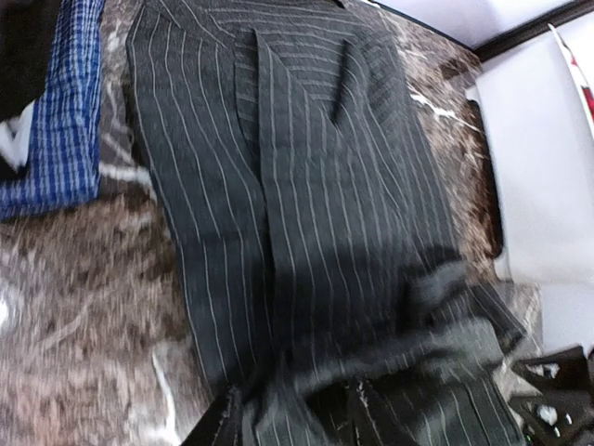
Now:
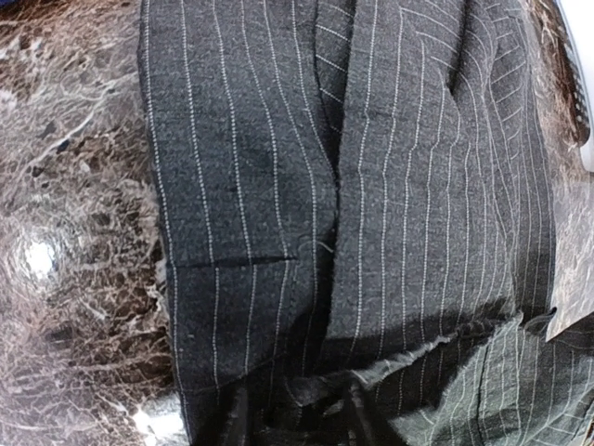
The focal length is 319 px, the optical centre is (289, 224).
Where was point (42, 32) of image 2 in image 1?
[35, 245]
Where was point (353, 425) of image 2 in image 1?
on the gripper
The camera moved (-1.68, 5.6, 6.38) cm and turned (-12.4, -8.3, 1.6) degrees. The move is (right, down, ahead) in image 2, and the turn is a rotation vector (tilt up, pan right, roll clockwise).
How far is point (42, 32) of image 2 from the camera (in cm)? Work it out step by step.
Same point in image 1: (35, 245)
Lens distortion: too large to triangulate
Estimated depth: about 7.8 cm
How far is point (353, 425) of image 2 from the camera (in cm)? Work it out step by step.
Same point in image 1: it moves with the camera, so can't triangulate
Estimated depth: about 6.5 cm
